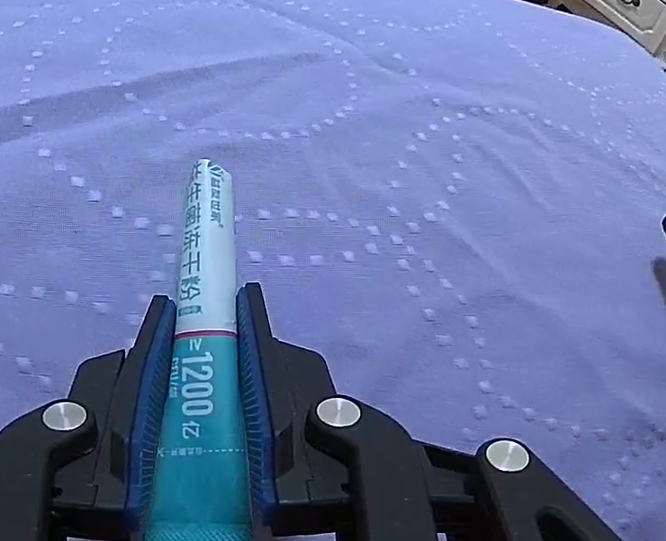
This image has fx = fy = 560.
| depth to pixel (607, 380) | 17.4 centimeters. |
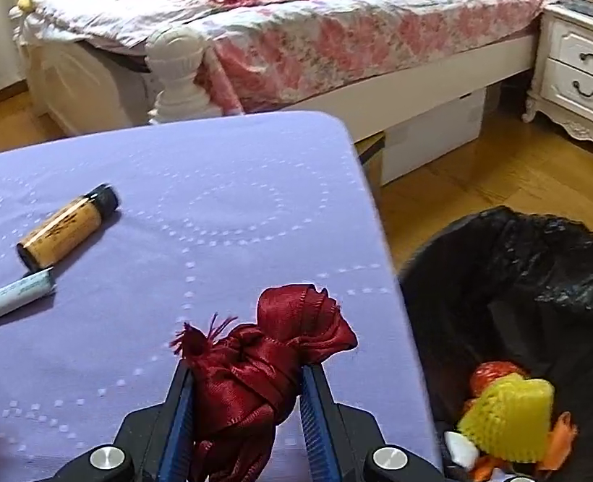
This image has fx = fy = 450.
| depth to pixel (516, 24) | 139.5 centimeters. |
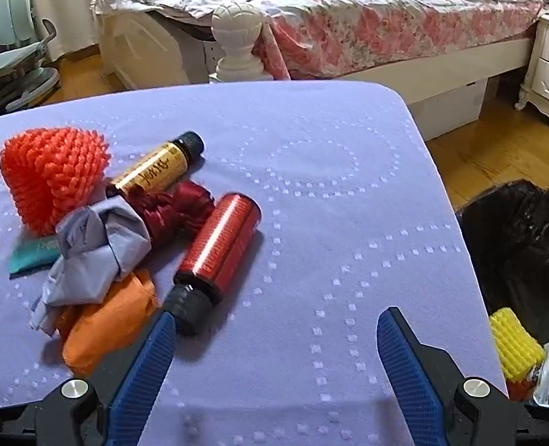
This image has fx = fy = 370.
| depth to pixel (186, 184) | 19.9 centimeters. |
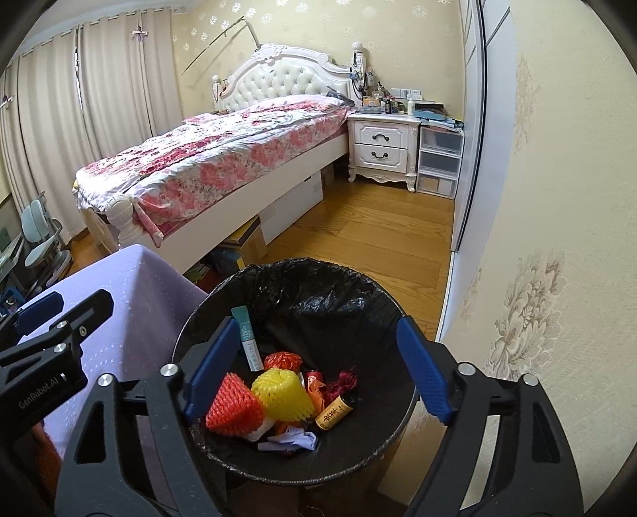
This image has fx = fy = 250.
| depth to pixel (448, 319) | 80.2 centimeters. |
